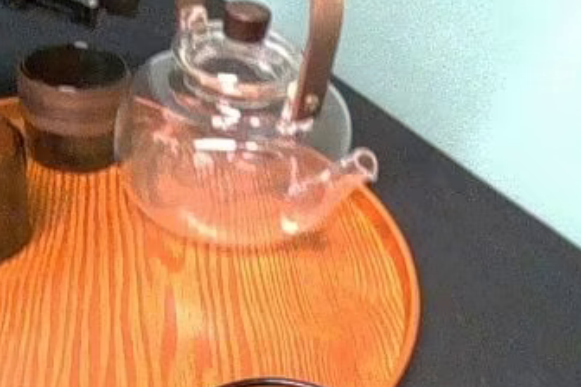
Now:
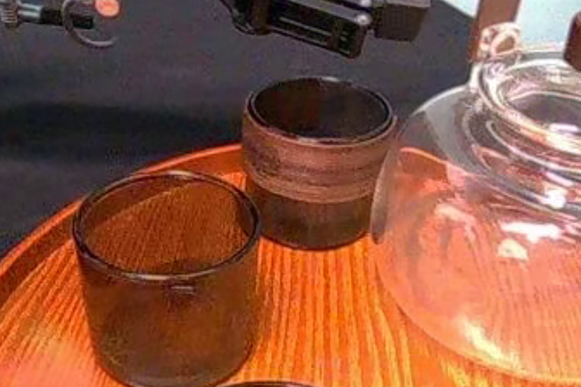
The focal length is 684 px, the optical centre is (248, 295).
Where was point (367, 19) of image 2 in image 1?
[96, 3]
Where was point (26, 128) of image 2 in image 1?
out of view
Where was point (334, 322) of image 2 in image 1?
[93, 219]
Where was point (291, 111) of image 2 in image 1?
[54, 68]
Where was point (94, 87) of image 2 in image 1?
out of view
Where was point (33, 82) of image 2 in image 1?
out of view
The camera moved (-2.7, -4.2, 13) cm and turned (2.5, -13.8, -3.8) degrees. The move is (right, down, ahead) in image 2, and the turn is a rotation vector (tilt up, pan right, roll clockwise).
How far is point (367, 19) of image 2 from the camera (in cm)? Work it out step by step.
Same point in image 1: (96, 3)
Lens distortion: small
Corrected for the turn = (96, 3) rotated by (-2.5, 13.8, 3.8) degrees = (282, 40)
Disparity in x = 282 − 367 = -85 px
Pixels from centre = 282 − 248 = 34 px
Depth = (focal length × move right − pixels from centre × move ahead) ÷ disparity = (684 × (-2.7) − 34 × 13) ÷ (-85) = (-1846.8 − 442) ÷ (-85) = -2288.8 ÷ (-85) = 26.9 cm
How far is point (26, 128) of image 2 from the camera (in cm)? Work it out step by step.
Same point in image 1: out of view, so can't triangulate
Depth ≈ 42.2 cm
